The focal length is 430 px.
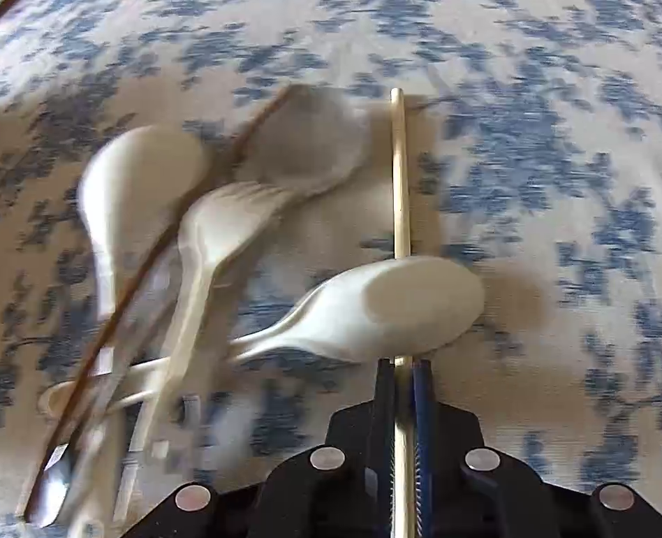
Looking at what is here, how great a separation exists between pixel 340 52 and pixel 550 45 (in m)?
0.124

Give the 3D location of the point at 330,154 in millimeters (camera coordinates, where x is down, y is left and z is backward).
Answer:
(-43, 1, -158)

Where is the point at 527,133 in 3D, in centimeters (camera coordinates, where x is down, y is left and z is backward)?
(-6.1, -8.6, -17.2)

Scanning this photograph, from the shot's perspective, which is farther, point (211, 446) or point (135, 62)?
point (135, 62)

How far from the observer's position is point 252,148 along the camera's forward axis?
17.0 cm

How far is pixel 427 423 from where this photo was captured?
0.296ft

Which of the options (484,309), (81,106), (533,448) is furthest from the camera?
(81,106)

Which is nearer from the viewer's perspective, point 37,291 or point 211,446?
point 211,446

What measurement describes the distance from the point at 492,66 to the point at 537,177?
7.5 cm

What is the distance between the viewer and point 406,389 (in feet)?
0.389

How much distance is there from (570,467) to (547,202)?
102mm

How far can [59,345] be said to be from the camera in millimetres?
140

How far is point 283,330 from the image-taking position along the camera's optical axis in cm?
12.1

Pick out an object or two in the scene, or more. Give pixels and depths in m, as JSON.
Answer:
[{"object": "small white spoon", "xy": [399, 311], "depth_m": 0.119}, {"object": "pale chopstick", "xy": [399, 175], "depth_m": 0.158}]

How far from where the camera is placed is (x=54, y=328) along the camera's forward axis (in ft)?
0.470

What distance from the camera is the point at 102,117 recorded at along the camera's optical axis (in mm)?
192

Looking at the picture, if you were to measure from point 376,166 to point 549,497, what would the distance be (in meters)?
0.133

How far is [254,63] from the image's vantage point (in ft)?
0.657
